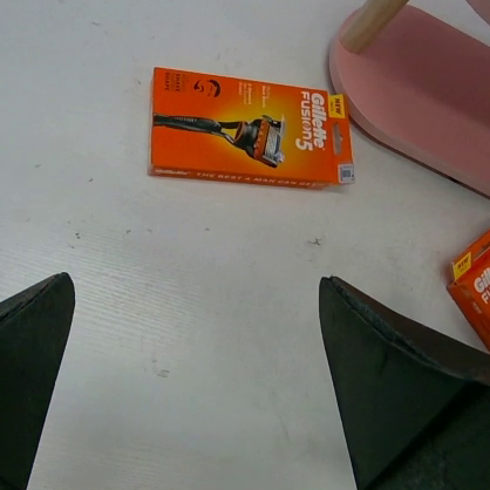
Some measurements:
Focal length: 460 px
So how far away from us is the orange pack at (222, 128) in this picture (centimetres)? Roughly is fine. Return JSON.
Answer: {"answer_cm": 42}
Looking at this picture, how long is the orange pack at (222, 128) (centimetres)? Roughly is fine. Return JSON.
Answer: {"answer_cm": 20}
